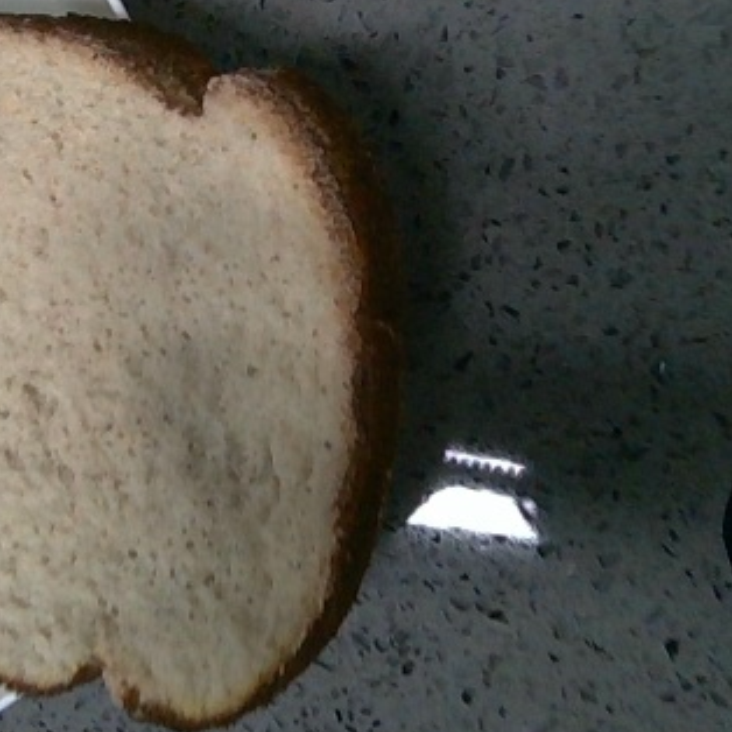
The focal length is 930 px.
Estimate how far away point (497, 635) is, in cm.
14.6
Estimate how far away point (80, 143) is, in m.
0.13
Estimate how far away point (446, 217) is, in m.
0.14
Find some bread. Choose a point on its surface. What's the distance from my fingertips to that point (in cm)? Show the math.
Where the fingertips would meet: at (323, 492), depth ≈ 10.0 cm
Bread: at (59, 262), depth ≈ 13.7 cm
Forward = object depth - fingertip depth = 13.7 - 10.0 = 3.7 cm
Right of the fingertips ≈ -3.6 cm
Down from the fingertips ≈ -2.6 cm
Straight-line distance = sqrt(forward^2 + right^2 + down^2) = sqrt(3.7^2 + (-3.6)^2 + (-2.6)^2) = 5.8 cm
